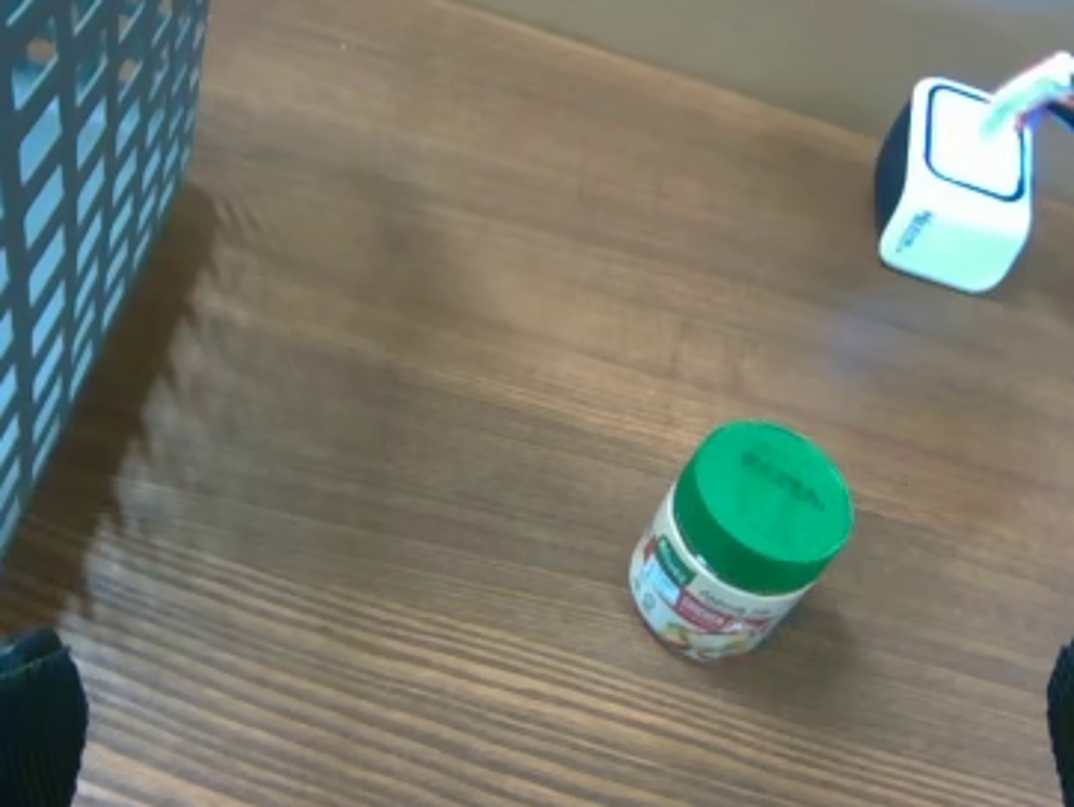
how long is the jar
Roughly is fine. Tell me briefly.
I'd say 4 in.
Does the width of the jar exceed 5.4 in?
no
